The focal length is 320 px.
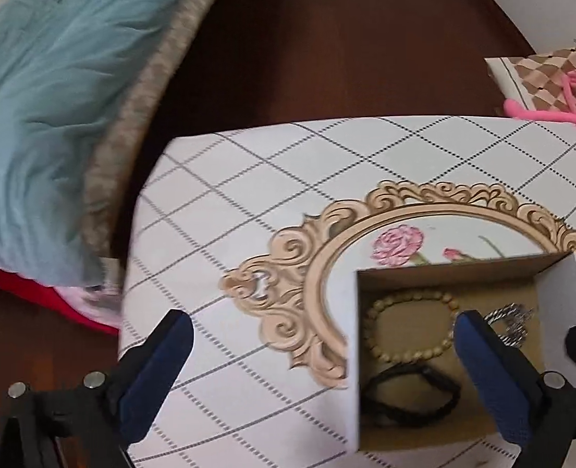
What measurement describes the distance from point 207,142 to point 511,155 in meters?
0.348

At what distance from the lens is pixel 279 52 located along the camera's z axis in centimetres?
108.7

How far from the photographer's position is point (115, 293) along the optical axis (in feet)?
1.292

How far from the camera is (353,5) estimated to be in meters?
1.155

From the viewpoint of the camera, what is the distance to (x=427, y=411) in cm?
20.9

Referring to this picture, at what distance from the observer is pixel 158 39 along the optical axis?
493 millimetres

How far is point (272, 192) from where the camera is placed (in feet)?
1.042

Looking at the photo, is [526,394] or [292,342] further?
[292,342]

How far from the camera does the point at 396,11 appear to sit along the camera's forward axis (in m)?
1.089

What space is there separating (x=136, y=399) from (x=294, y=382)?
195 mm

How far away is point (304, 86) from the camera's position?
0.983m

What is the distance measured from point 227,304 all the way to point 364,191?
6.54 inches

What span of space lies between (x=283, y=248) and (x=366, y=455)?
0.649 ft

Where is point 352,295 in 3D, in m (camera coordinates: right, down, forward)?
(0.040, 0.039, 0.194)

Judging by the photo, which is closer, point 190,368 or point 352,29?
point 190,368

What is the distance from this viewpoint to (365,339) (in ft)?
0.790

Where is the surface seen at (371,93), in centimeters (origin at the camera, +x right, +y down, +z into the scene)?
(25.9, -44.7, 92.0)

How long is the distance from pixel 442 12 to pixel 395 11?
0.724ft

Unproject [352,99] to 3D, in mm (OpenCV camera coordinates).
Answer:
(195, -422, 924)

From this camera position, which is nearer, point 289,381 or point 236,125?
point 289,381

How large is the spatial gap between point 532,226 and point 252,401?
308 millimetres

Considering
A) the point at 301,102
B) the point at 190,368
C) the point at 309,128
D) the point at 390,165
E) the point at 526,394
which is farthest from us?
the point at 301,102

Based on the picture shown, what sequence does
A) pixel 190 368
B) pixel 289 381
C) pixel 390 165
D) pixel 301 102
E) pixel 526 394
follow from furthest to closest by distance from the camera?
pixel 301 102
pixel 390 165
pixel 190 368
pixel 289 381
pixel 526 394
